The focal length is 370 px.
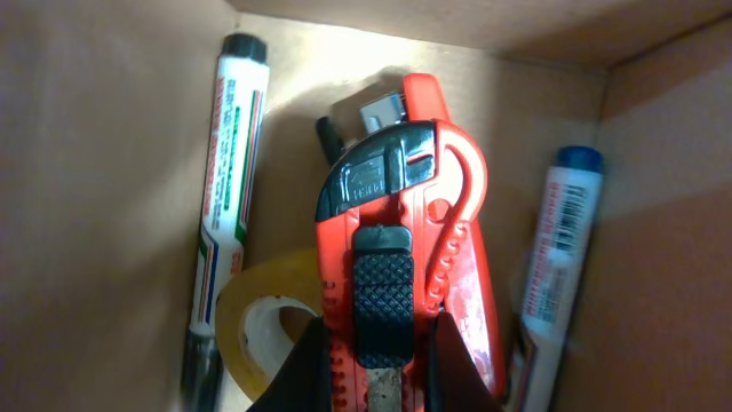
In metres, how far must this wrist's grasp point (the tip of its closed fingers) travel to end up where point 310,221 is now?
0.057

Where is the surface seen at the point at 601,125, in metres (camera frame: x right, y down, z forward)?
(0.084, -0.030, 0.134)

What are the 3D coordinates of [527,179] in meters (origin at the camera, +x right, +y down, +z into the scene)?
(0.058, -0.010, 0.136)

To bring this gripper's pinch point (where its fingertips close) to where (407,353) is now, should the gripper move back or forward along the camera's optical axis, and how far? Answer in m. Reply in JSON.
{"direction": "back", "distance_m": 0.017}

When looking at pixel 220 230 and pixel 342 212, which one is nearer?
pixel 342 212

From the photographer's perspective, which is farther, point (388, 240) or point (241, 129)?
point (241, 129)

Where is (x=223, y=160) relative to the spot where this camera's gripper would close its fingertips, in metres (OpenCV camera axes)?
(-0.051, -0.050, 0.038)

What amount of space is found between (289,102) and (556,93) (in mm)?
97

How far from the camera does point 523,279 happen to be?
0.139 meters

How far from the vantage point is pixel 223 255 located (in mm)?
137

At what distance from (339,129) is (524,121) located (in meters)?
0.067

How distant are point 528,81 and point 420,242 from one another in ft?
0.292

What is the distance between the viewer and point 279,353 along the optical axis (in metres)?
0.134

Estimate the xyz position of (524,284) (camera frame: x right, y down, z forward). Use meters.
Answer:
(0.058, 0.029, 0.139)

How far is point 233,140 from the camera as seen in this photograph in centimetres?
13.3

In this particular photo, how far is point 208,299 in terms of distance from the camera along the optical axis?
139 millimetres

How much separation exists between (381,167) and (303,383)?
4.3 centimetres

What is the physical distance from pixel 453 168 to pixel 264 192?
0.084 metres

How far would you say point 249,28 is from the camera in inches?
5.34

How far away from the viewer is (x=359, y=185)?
0.076m

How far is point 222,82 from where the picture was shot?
13.1cm

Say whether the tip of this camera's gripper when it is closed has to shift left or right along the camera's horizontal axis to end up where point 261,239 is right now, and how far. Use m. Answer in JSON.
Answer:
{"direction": "left", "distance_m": 0.040}

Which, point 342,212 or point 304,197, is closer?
point 342,212

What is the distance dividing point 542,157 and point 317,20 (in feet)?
0.314

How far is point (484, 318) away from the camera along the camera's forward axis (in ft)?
0.301
